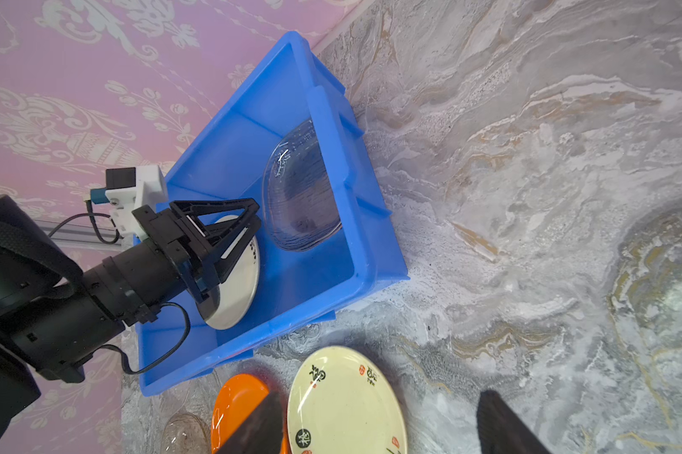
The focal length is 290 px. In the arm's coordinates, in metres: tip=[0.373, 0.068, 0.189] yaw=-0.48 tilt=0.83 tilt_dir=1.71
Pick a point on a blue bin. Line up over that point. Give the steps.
Blue bin: at (312, 281)
Spot straight below the gripper: (487, 342)
Gap right in the picture: about -0.195 m
Gap up in the picture: about 0.054 m
Picture right, in the arm's axes = (cos(yaw), sin(yaw)) = (cos(-0.48), sin(-0.48)) = (0.887, -0.462)
Picture up, in the arm's axes = (-sin(yaw), cos(yaw)) = (0.462, 0.887)
Move = gap right * picture right + gap up * picture up = -0.195 * (0.887, -0.462) + 0.054 * (0.462, 0.887) = (-0.148, 0.138) m
Goal = tip + move = (0.373, 0.068) + (-0.148, 0.138) = (0.225, 0.206) m
Distance to move = sqrt((-0.148)^2 + 0.138^2) = 0.202 m
Already lined up (within 0.02 m)? 0.202 >= 0.02, so no
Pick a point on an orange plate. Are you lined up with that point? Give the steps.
Orange plate: at (244, 391)
Spot straight below the gripper: (487, 342)
Gap right in the picture: about -0.310 m
Gap up in the picture: about -0.078 m
Picture right, in the arm's axes = (cos(yaw), sin(yaw)) = (cos(-0.48), sin(-0.48)) = (0.887, -0.462)
Picture up, in the arm's axes = (-sin(yaw), cos(yaw)) = (0.462, 0.887)
Move = gap right * picture right + gap up * picture up = -0.310 * (0.887, -0.462) + (-0.078) * (0.462, 0.887) = (-0.311, 0.074) m
Goal = tip + move = (0.373, 0.068) + (-0.311, 0.074) = (0.062, 0.142) m
Distance to move = sqrt((-0.311)^2 + 0.074^2) = 0.320 m
Lined up (within 0.02 m)? 0.320 >= 0.02, so no
